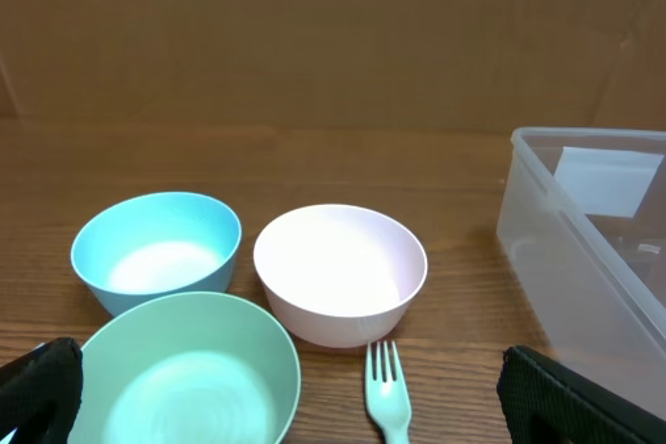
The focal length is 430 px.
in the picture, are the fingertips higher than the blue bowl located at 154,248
Nope.
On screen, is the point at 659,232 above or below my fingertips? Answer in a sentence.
The point at 659,232 appears above the fingertips in the 2D image.
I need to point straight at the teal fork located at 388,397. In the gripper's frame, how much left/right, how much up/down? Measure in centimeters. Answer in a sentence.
It's 5.5 cm right and 13.4 cm down in the gripper's frame.
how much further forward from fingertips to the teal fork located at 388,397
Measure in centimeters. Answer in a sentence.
The approach depth from the fingertips to the teal fork located at 388,397 is about 10.2 cm.
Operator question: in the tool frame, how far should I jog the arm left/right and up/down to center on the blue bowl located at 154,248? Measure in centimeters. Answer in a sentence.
It's 11.8 cm left and 11.6 cm down in the gripper's frame.
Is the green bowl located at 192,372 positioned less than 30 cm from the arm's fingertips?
Yep.
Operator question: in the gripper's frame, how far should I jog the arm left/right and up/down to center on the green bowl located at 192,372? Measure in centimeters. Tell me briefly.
The gripper should go 6.2 cm left and 13.4 cm down.
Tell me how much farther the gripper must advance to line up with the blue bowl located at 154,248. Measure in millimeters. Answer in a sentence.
The forward distance from the fingertips along the tool axis to the blue bowl located at 154,248 is 237 mm.
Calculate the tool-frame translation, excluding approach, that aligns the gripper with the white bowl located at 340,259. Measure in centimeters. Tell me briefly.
Go 3.8 cm right and 11.6 cm down.
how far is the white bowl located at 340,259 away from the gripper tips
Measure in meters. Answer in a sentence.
The white bowl located at 340,259 is located 0.252 m from the end effector's fingertips.
